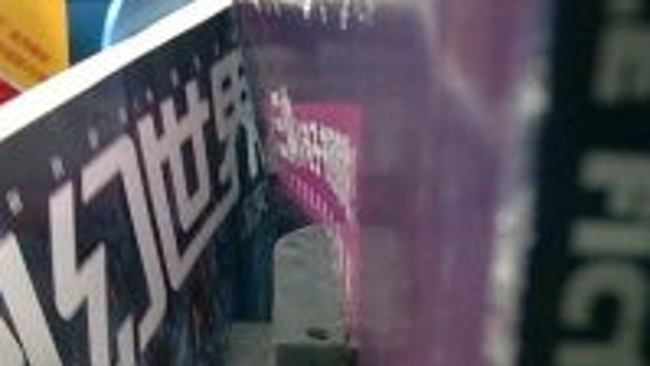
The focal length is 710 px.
> depth from camera for the point at (132, 354)
Give it in cm.
13.4
> Is the point at (63, 93) in excess of 6 cm from the lens? Write 1 for yes and 0 for no.
1
> Please report the distance between the lens and the point at (4, 168). Give it in cm.
9.8
